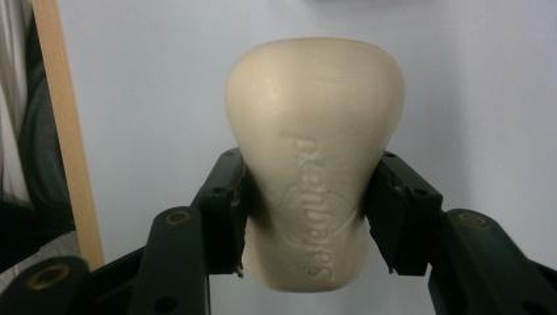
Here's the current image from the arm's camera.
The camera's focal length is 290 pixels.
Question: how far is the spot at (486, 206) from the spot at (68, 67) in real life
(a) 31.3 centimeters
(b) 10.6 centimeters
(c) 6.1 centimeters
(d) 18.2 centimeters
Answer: (a) 31.3 centimeters

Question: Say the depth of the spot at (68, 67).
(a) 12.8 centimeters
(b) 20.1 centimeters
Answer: (b) 20.1 centimeters

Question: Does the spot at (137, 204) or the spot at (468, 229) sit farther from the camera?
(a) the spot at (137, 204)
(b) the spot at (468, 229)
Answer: (a) the spot at (137, 204)

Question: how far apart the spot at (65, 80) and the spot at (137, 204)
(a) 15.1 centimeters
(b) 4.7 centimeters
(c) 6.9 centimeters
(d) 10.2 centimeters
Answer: (d) 10.2 centimeters

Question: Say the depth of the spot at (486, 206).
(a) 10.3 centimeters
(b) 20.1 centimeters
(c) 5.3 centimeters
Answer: (b) 20.1 centimeters

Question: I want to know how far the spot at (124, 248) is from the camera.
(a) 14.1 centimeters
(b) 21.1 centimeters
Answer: (b) 21.1 centimeters

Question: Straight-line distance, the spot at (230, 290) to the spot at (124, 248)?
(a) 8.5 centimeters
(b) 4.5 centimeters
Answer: (a) 8.5 centimeters

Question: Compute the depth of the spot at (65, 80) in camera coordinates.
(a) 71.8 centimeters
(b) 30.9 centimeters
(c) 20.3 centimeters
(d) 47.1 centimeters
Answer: (c) 20.3 centimeters

